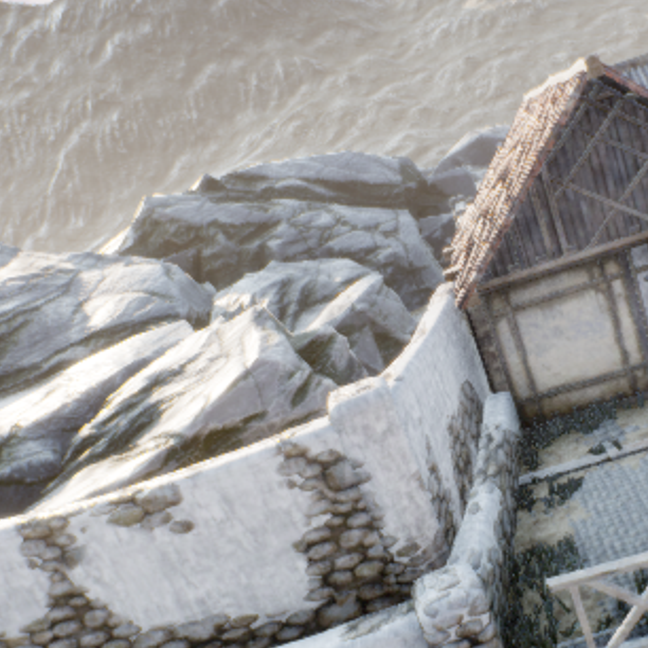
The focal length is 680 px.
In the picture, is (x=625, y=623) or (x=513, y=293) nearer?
(x=625, y=623)

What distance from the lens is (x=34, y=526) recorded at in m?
8.56

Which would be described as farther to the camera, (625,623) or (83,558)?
(83,558)

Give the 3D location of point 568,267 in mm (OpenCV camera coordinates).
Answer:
(4318, -993, 11341)

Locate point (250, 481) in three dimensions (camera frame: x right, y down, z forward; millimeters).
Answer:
(-755, 1789, 7947)

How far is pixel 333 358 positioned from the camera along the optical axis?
1492 cm

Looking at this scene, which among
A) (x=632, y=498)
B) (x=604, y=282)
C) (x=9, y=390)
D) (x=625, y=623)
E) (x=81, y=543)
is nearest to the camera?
(x=625, y=623)

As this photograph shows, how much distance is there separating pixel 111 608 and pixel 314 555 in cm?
253

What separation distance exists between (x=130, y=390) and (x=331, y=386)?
14.7 ft

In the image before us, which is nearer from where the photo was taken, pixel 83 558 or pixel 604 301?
pixel 83 558

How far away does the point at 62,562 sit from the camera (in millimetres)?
8606

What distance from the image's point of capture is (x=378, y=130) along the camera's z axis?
247 feet

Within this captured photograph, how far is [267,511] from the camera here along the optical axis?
8.01 m

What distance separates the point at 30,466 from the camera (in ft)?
44.5

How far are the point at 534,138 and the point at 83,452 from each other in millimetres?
10252

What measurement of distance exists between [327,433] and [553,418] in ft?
20.1

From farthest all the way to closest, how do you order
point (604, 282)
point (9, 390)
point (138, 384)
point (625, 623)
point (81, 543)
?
point (9, 390), point (138, 384), point (604, 282), point (81, 543), point (625, 623)

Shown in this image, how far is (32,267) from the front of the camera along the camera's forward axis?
79.1 feet

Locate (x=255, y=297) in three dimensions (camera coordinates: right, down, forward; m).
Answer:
(-1.99, -0.83, 22.55)

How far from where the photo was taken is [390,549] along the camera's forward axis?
7.84 m

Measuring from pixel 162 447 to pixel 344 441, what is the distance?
514cm

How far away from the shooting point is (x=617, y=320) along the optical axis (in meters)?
11.4

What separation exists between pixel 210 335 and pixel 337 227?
1370 centimetres
